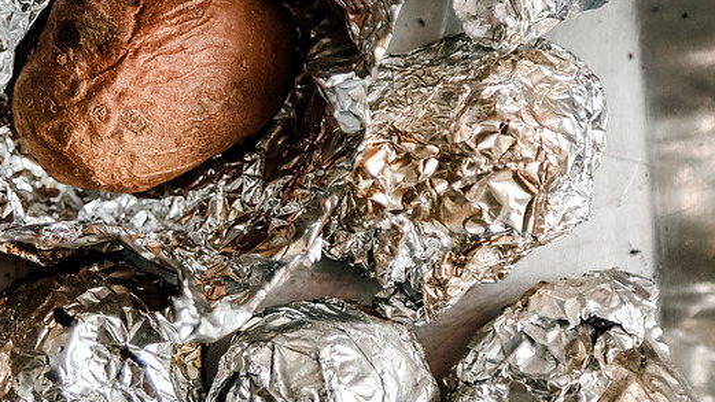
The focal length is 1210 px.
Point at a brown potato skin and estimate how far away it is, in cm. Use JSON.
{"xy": [150, 69], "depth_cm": 36.5}
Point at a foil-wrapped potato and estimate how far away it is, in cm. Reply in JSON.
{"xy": [467, 168], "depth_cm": 38.3}
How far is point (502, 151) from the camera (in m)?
0.380
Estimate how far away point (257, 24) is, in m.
0.380
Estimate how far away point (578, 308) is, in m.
0.402
